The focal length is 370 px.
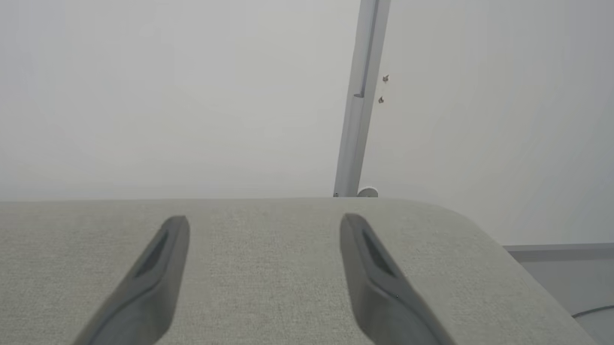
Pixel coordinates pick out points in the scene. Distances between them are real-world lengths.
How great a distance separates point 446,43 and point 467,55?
49mm

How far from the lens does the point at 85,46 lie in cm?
49.2

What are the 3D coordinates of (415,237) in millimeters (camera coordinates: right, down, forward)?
(125, 77, 460)

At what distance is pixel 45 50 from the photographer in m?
0.48

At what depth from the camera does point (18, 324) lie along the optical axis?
0.26 m

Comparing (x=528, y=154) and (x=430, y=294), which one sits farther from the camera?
(x=528, y=154)

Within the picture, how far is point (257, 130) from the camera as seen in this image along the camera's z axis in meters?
0.62

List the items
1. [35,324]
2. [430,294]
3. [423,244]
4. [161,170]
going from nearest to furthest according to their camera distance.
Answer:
1. [35,324]
2. [430,294]
3. [423,244]
4. [161,170]

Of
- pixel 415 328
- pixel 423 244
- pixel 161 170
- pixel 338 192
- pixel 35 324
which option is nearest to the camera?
pixel 415 328

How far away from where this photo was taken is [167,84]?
0.55 meters

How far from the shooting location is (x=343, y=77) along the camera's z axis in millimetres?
610

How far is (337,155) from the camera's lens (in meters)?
0.68

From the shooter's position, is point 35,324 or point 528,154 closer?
point 35,324

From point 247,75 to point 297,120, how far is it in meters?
0.11

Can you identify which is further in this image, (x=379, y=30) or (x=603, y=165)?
(x=603, y=165)

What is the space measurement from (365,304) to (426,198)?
2.444 ft

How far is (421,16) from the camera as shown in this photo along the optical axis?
625 mm

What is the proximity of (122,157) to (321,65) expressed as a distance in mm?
356

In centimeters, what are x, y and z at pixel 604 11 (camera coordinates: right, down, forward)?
(51.5, -28.0, 68.9)

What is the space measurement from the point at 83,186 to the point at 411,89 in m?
0.59

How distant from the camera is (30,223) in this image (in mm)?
378

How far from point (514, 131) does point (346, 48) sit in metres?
0.40

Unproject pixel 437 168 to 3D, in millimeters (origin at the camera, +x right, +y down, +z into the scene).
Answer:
(251, -8, 769)
